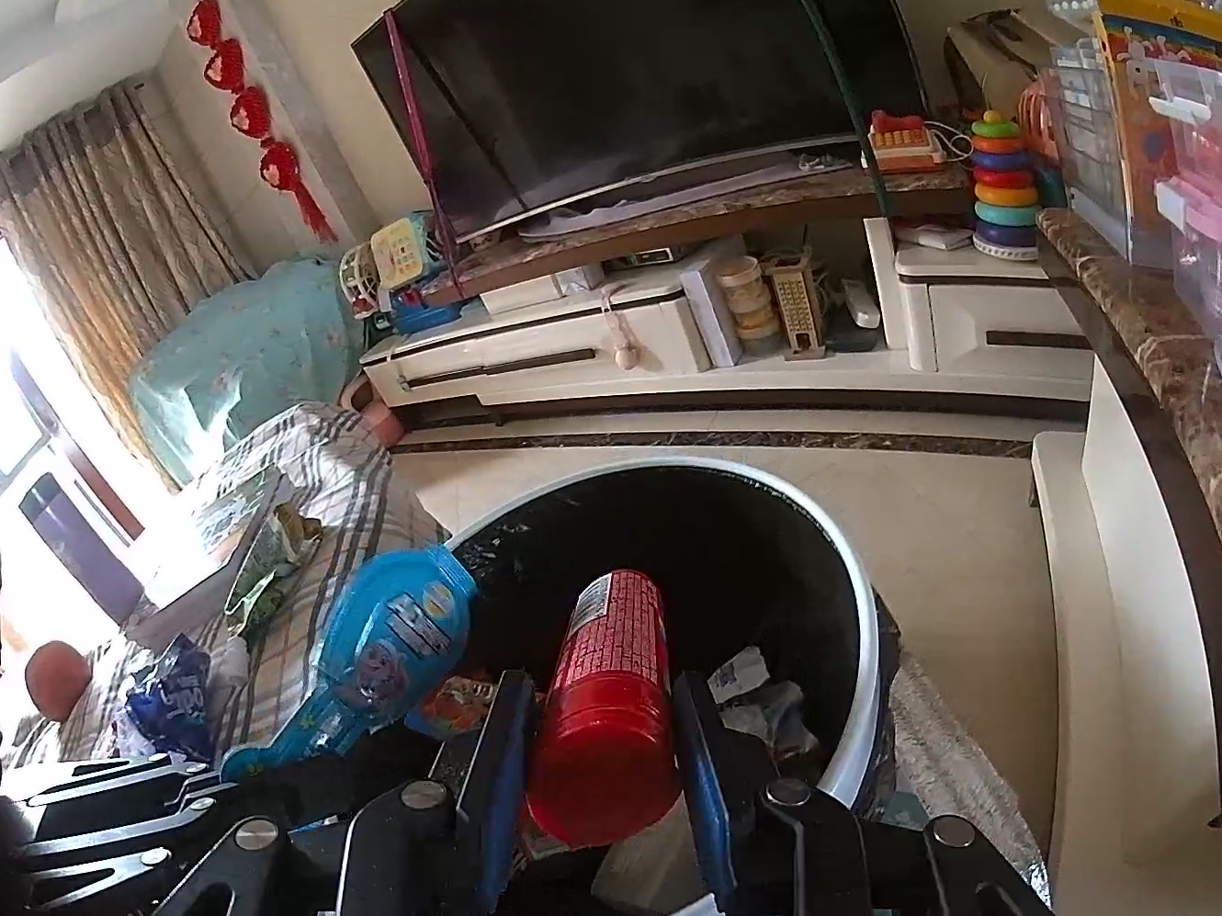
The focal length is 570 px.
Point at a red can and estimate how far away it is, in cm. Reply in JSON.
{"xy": [604, 778], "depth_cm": 9.3}
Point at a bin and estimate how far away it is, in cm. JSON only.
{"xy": [747, 562], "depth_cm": 23.7}
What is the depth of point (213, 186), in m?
1.671
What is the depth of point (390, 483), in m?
0.436
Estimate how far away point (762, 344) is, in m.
1.057
